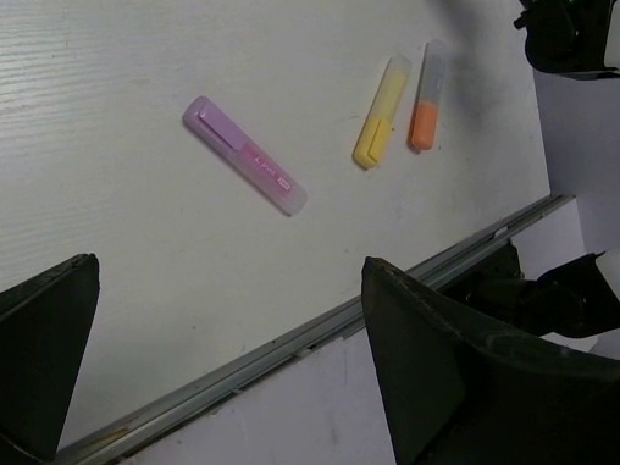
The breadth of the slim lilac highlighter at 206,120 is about 2.2 centimeters.
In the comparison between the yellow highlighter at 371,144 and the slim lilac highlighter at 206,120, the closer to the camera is the slim lilac highlighter.
